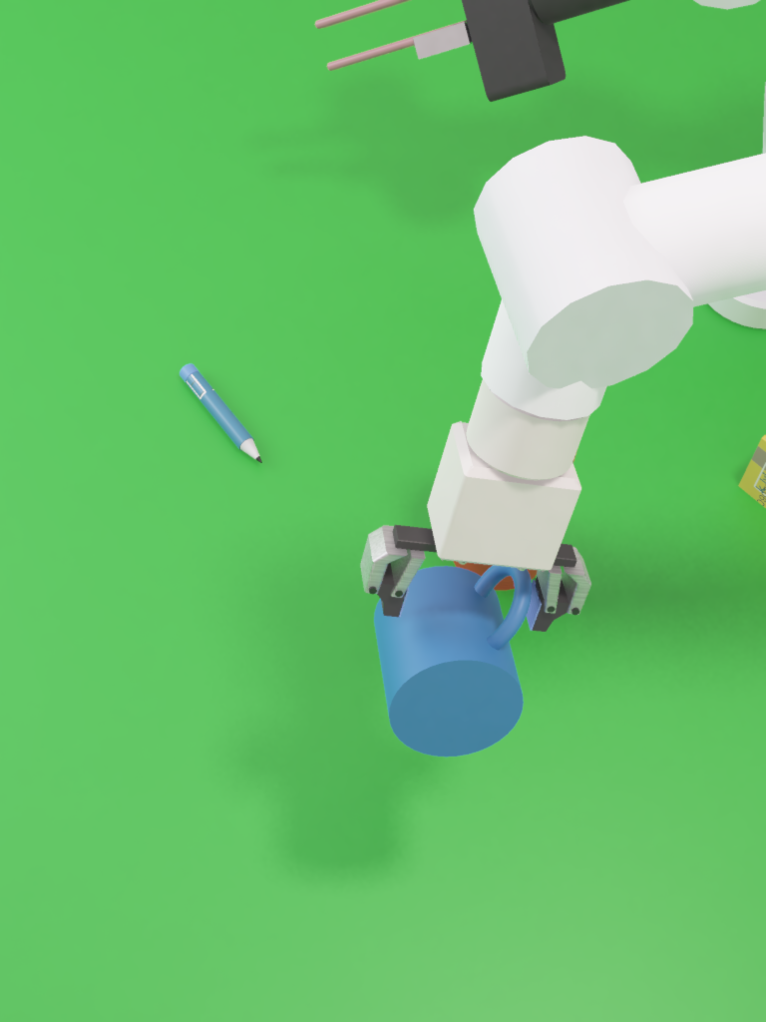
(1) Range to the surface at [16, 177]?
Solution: 139.9 cm
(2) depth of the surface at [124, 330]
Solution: 131.8 cm
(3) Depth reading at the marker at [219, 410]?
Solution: 126.4 cm
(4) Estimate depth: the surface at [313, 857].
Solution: 109.1 cm
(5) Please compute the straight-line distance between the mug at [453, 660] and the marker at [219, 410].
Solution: 46.8 cm
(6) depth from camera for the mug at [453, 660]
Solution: 86.1 cm
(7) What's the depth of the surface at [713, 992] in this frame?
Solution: 105.9 cm
